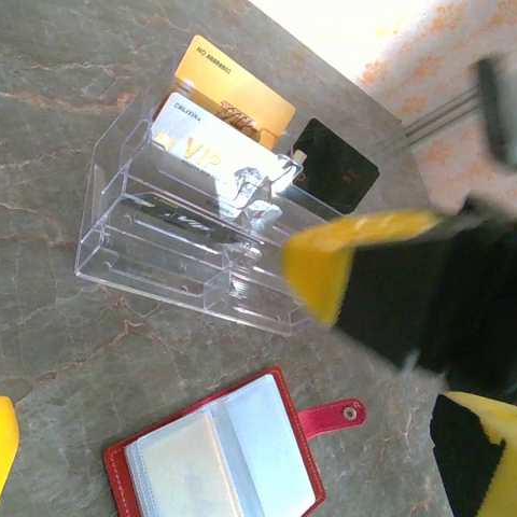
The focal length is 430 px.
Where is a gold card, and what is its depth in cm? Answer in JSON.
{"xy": [210, 78], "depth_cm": 24.6}
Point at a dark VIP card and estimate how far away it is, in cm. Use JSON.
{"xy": [339, 175], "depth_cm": 32.2}
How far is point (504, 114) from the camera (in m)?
0.134
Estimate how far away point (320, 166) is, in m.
0.310
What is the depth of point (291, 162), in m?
0.291
